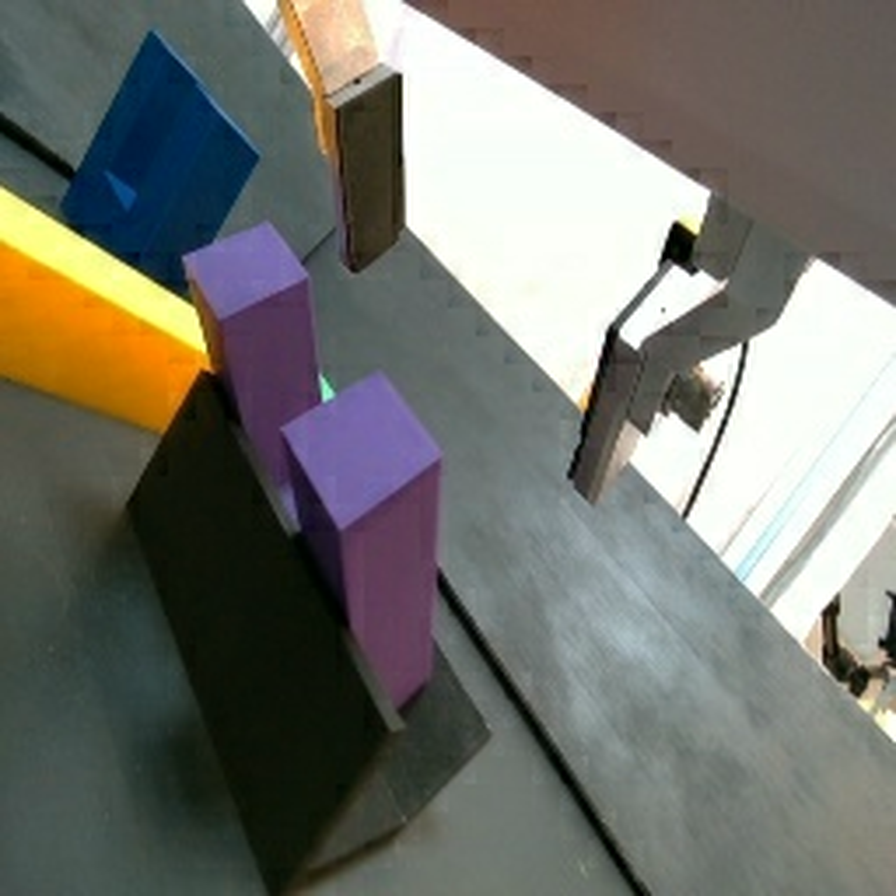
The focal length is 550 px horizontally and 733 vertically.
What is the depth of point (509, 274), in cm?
66.5
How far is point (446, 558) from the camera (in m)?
0.40
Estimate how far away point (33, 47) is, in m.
0.35
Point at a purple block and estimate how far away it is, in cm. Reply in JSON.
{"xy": [250, 292], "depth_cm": 16.7}
